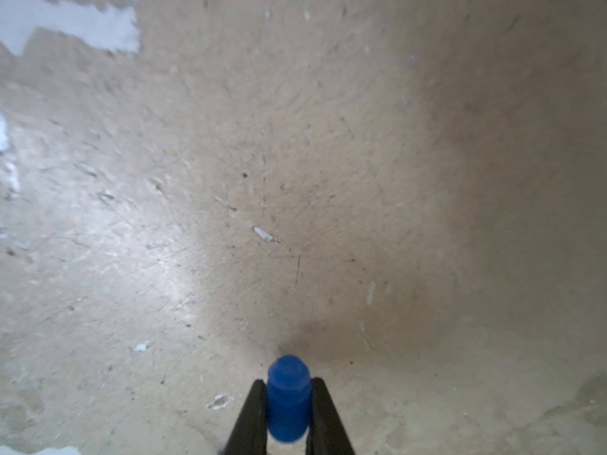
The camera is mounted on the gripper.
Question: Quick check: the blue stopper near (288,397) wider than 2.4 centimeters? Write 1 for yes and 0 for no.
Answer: 0

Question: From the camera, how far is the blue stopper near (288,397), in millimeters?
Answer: ~82 millimeters.

